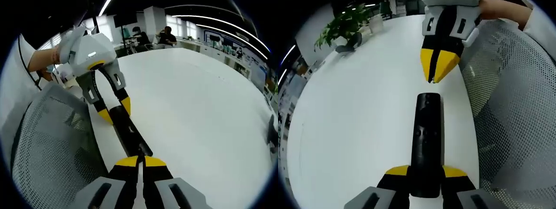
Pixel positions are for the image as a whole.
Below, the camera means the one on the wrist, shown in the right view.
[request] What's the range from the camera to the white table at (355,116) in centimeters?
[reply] approx. 18.6 cm
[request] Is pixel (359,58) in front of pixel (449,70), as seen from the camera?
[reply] no
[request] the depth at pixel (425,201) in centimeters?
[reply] approx. 9.6 cm
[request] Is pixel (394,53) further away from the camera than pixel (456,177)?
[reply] yes
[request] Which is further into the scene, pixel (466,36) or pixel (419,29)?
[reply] pixel (419,29)
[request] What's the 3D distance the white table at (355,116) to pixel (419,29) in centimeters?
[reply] approx. 49.8 cm
